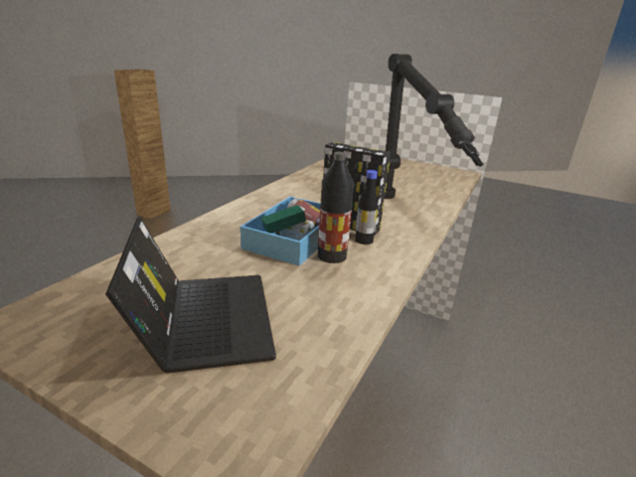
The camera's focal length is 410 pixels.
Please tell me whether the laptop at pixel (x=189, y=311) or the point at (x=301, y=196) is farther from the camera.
The point at (x=301, y=196), it's more distant.

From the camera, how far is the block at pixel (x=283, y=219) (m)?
Roughly 1.201 m.

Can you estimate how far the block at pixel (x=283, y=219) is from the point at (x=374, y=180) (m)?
Just about 0.294 m.

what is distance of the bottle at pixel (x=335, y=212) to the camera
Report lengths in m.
About 1.103 m from the camera.

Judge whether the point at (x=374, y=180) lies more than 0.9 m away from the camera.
yes

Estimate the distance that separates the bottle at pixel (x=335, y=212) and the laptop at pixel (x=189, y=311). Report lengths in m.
It's about 0.452 m.

